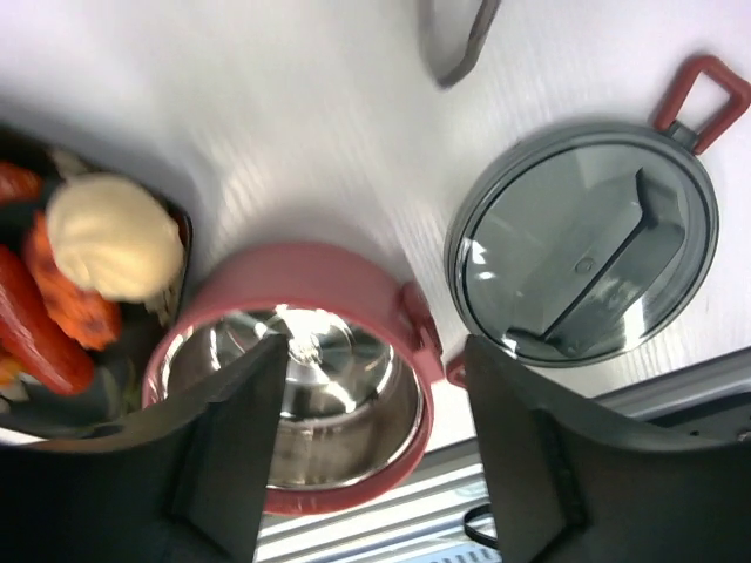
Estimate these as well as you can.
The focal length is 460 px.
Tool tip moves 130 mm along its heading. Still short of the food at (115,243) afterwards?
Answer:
no
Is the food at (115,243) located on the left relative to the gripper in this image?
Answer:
yes
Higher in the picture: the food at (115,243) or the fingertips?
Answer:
the food at (115,243)
